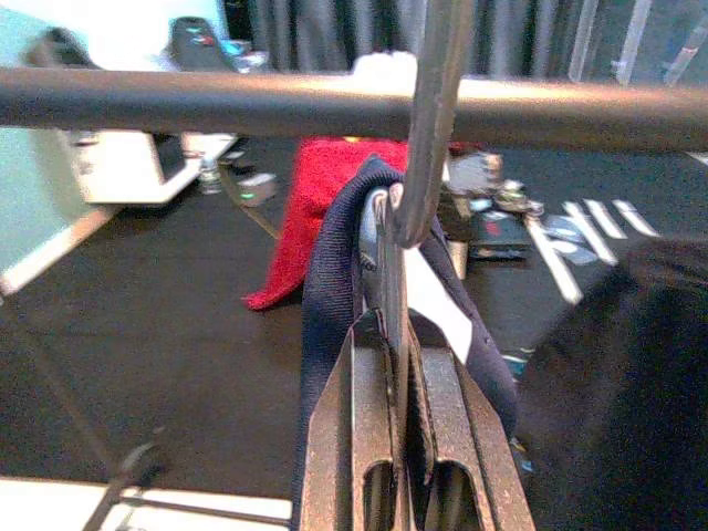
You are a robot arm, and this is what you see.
Question: Tell me how far into the scene point (337,289) sits, measured from the camera. In cm, please. Leave out the unit.
Answer: 12.1

Question: what is distance of point (427,402) to the camera
In cm, please. Leave out the unit.
Answer: 7.3

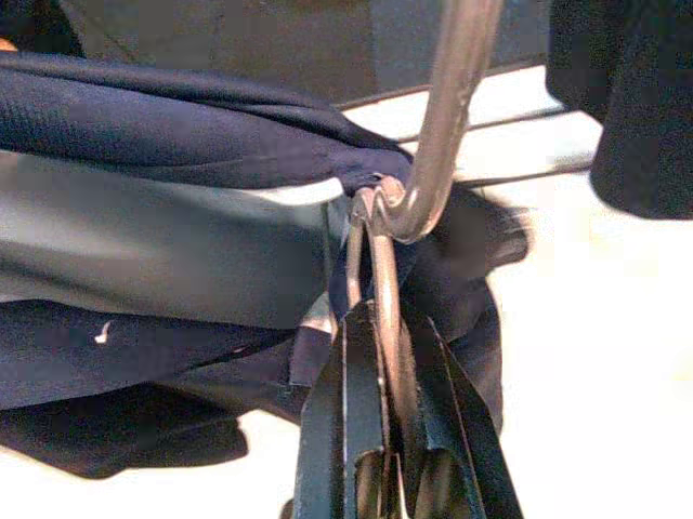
Question: Tell me how far into the scene point (502,170) sits, measured from the camera. In cm, please. Leave out the unit.
Answer: 85.0

Question: what is distance of point (415,490) to the camera
In cm, please. Leave out the unit.
Answer: 6.6

